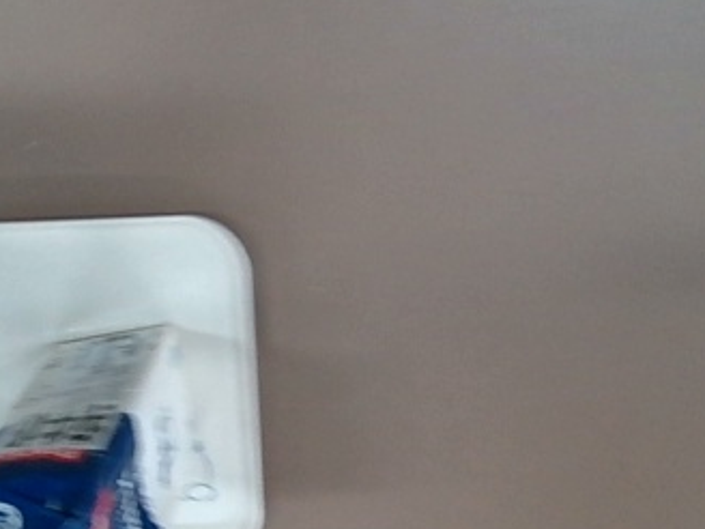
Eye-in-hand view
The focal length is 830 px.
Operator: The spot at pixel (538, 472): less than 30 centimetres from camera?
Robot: Nope
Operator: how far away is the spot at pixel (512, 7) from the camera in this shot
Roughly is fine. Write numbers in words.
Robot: Forty-four centimetres
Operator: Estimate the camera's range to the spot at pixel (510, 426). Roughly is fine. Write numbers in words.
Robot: Fifty centimetres
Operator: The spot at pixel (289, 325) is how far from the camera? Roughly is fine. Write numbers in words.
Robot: Forty-eight centimetres
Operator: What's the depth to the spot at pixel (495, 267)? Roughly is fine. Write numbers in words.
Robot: Forty-seven centimetres
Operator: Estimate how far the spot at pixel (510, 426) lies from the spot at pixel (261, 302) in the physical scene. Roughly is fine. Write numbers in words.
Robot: Seventeen centimetres
